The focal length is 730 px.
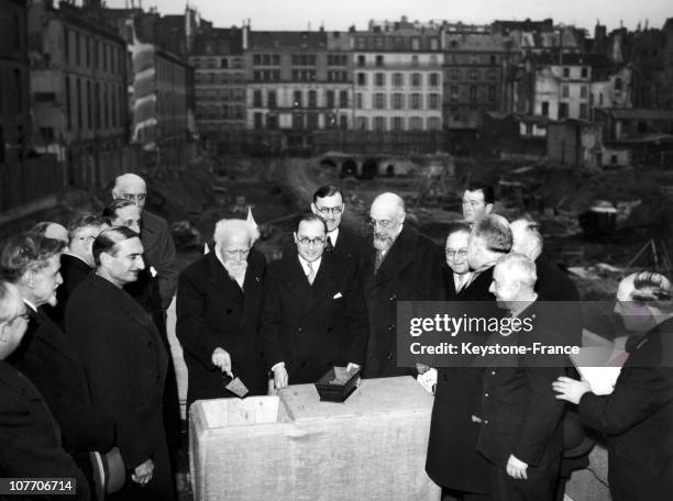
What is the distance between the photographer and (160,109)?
184 feet

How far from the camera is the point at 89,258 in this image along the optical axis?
467 centimetres

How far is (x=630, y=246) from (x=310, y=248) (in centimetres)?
3582

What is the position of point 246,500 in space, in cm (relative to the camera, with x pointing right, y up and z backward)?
(-44, -124, -359)

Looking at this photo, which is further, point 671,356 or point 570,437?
point 570,437

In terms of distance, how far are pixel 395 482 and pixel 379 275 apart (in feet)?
5.23

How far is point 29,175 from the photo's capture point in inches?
1000

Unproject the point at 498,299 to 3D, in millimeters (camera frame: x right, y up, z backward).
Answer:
(786, -237, -3525)

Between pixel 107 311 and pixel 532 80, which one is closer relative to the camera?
pixel 107 311

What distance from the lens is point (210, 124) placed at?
79.5 m

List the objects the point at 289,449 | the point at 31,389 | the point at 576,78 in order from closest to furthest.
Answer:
the point at 31,389, the point at 289,449, the point at 576,78

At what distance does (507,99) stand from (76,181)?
52058 millimetres

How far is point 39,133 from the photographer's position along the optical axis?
33406mm

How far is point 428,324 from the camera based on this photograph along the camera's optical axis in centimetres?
456

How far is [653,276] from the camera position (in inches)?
128

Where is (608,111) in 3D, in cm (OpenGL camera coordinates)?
(2004, 1024, -5356)

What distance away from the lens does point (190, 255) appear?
3566cm

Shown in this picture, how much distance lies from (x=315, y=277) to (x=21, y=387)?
2205 mm

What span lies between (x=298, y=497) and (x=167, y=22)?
80529mm

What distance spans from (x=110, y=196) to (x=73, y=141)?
3170cm

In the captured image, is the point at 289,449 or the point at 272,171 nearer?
the point at 289,449

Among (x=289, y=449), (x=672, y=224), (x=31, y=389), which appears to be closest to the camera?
(x=31, y=389)

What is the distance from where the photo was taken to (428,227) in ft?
147
